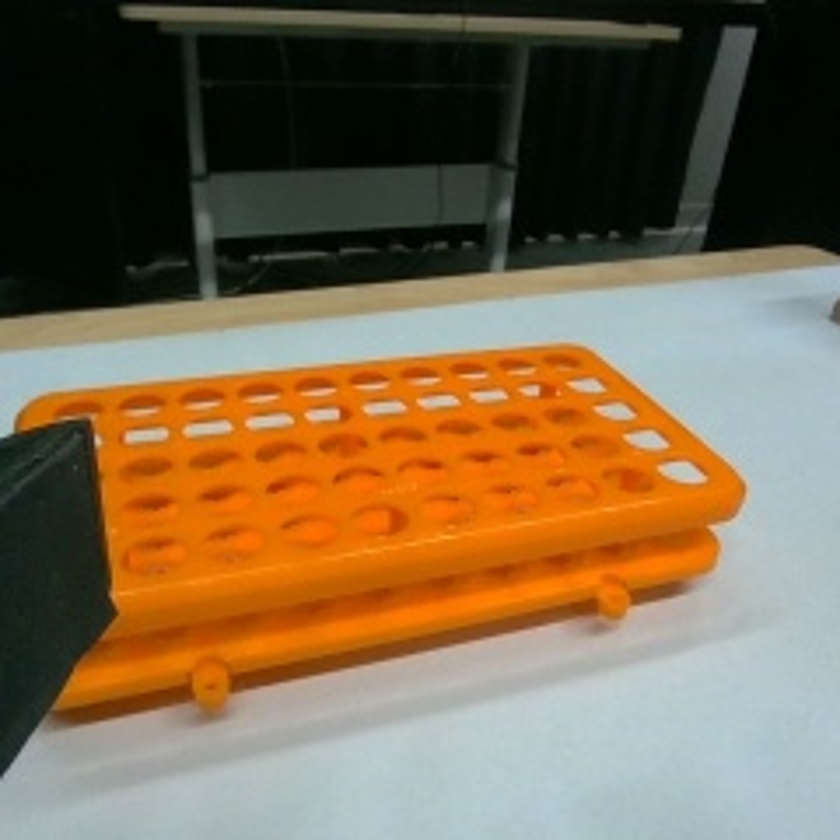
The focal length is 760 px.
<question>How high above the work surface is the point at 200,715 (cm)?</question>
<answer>The point at 200,715 is 0.0 cm above the work surface.</answer>
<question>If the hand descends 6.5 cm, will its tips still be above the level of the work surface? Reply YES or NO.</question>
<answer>YES</answer>
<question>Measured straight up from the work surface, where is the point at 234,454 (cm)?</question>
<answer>Measured up from the work surface, the point at 234,454 is at 4.5 cm.</answer>
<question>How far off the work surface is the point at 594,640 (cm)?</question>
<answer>The point at 594,640 is 0.0 cm above the work surface.</answer>
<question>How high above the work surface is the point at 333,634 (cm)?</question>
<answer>The point at 333,634 is 1.9 cm above the work surface.</answer>
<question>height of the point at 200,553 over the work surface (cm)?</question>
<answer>Relative to the work surface, the height of the point at 200,553 is 4.7 cm.</answer>
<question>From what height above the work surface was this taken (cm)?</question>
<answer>The lens's height over the work surface is 19.7 cm.</answer>
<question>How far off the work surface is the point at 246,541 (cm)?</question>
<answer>Measured up from the work surface, the point at 246,541 is at 4.6 cm.</answer>
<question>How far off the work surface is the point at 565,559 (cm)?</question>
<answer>Measured up from the work surface, the point at 565,559 is at 2.8 cm.</answer>
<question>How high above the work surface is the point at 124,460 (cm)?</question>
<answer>Measured up from the work surface, the point at 124,460 is at 4.5 cm.</answer>
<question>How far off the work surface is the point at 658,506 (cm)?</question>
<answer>The point at 658,506 is 4.7 cm above the work surface.</answer>
